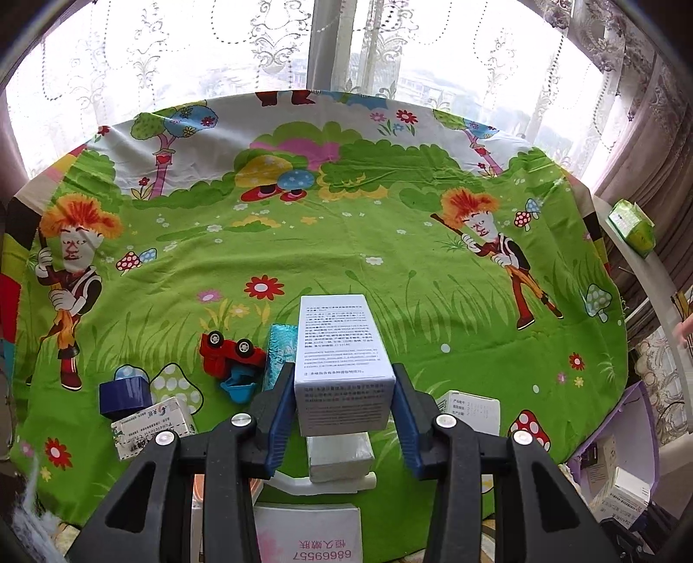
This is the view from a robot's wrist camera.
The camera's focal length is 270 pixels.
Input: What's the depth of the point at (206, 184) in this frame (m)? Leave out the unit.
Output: 0.336
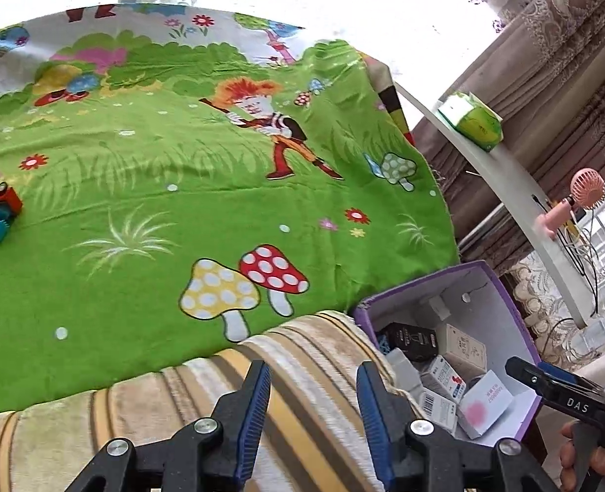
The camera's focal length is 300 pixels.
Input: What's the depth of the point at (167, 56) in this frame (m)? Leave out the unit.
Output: 0.423
